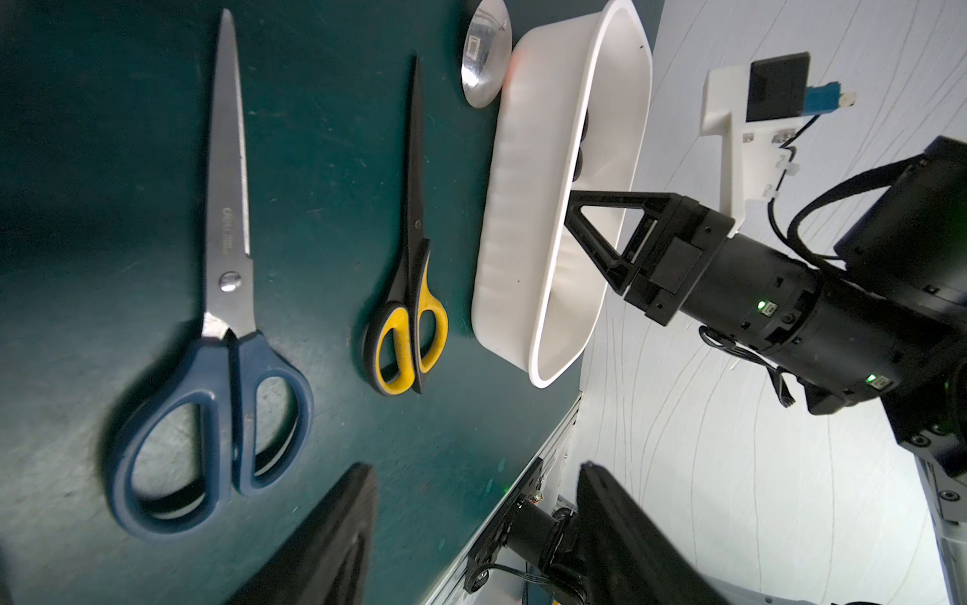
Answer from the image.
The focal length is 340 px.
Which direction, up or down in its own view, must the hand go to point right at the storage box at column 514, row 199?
For pointing at the storage box at column 514, row 199, the required shift in the wrist image is up.
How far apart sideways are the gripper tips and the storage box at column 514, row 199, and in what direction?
Relative to the jaws, the side-to-side position of the storage box at column 514, row 199 is 0.023 meters to the right.
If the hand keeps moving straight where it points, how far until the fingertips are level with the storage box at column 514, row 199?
The approach depth from the fingertips to the storage box at column 514, row 199 is about 0.158 meters.
